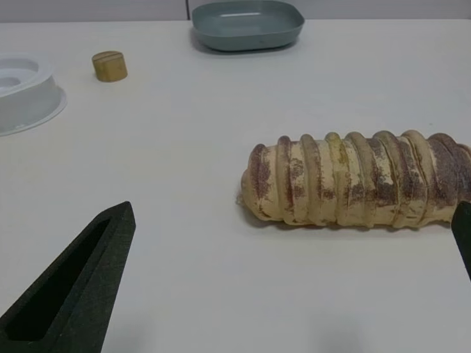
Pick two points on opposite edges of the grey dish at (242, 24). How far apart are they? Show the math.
Real size ≈ 13.5 cm
Edge pixels: (194, 29), (303, 20)
Size in the image = √((303 − 194)² + (29 − 20)²) = 109 px
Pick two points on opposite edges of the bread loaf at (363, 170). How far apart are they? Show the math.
Real size ≈ 5.6 cm
Edge pixels: (363, 136), (365, 225)
Size in the image = √((365 − 363)² + (225 − 136)²) = 89 px
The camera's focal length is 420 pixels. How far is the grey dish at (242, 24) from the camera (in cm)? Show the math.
Distance from the camera = focal length × real size ÷ size in the image = 420 × 13.5 ÷ 109 = 52.0 cm
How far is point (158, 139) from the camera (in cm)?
34.8
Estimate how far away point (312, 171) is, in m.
0.244
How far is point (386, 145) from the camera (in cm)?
25.2
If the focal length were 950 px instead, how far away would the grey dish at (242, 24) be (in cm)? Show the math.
Distance from the camera = focal length × real size ÷ size in the image = 950 × 13.5 ÷ 109 = 117.7 cm
